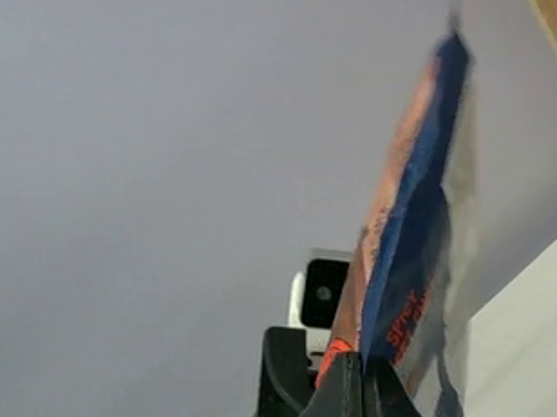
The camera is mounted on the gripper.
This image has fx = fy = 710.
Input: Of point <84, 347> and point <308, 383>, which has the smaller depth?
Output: point <308, 383>
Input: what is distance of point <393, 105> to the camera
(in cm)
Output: 74.9 centimetres
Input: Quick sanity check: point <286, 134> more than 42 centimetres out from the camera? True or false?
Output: true
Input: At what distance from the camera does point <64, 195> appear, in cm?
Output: 69.5 centimetres
